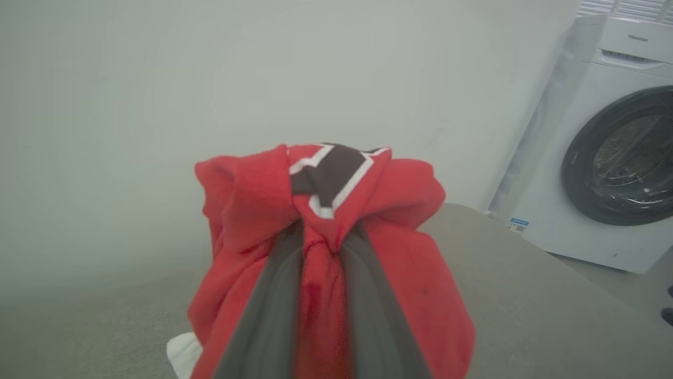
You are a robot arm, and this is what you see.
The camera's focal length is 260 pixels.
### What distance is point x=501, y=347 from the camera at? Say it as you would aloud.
Thirty-one centimetres

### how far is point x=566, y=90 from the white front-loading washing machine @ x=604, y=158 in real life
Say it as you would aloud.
Twenty-six centimetres

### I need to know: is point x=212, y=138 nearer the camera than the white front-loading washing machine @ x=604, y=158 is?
Yes

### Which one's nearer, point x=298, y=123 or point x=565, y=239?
Point x=298, y=123

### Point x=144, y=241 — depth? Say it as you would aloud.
Forty-seven centimetres

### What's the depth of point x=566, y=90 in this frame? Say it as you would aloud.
Seventy-three centimetres

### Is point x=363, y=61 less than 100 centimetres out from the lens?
Yes

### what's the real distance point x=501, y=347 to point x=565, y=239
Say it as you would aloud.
Eighty-six centimetres

